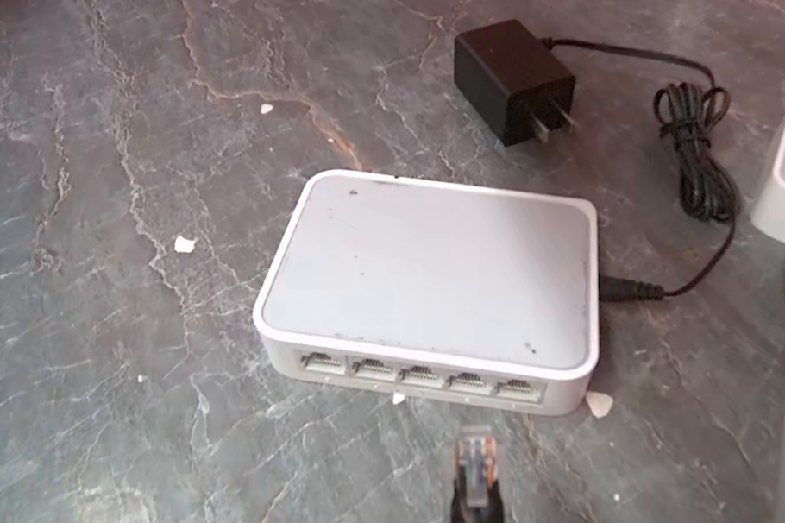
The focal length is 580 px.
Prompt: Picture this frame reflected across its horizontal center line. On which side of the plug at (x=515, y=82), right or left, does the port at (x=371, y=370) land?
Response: left

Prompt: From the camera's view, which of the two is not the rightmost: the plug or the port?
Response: the port

